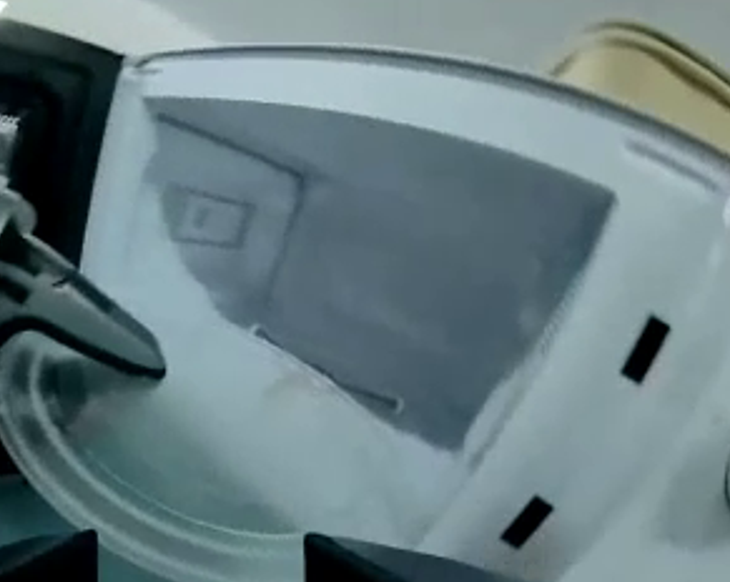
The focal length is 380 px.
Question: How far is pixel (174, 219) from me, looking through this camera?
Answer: Roughly 12.9 inches

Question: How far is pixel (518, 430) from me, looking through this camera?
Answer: Roughly 5.9 inches

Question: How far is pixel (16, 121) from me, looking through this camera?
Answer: Roughly 6.7 inches

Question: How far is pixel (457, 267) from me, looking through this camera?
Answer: Roughly 16.2 inches

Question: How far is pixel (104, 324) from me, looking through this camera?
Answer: Roughly 5.7 inches

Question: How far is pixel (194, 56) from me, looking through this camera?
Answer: Roughly 8.2 inches

